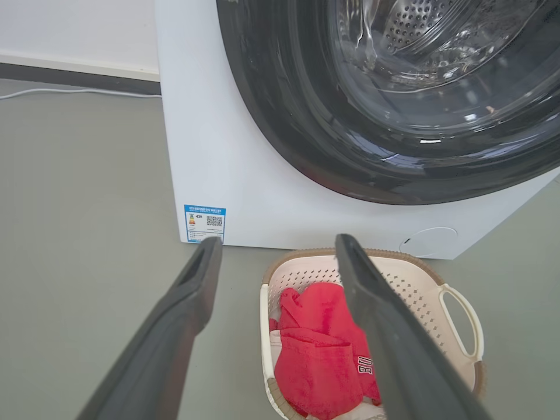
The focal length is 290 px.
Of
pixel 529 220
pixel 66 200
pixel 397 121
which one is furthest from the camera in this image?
pixel 529 220

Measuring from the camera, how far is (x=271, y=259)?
54.7 centimetres

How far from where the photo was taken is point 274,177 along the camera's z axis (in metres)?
0.403

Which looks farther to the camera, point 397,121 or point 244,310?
point 244,310

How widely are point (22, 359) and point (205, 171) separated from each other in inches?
14.75

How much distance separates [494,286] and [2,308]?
0.918 meters

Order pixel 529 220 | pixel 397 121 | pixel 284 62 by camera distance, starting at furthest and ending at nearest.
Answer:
pixel 529 220, pixel 397 121, pixel 284 62

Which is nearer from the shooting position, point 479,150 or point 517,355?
point 479,150

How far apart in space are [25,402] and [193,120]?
433 millimetres

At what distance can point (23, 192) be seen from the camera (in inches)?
21.95

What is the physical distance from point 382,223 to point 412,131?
0.651 feet

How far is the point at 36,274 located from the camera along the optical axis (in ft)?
1.531

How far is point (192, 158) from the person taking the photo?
37.3cm

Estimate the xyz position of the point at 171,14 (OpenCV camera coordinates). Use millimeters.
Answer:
(-97, -174, 242)

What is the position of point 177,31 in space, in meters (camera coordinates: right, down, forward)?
(-0.095, -0.165, 0.253)

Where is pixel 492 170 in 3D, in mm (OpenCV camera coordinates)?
(277, -52, 359)

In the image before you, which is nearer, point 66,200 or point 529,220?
point 66,200

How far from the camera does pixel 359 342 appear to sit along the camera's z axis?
0.397 metres

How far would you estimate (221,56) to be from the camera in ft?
0.884

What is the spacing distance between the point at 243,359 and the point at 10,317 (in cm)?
36.2

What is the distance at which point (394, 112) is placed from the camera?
341 mm

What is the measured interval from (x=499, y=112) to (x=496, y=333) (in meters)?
0.445

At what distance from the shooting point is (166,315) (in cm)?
7.1
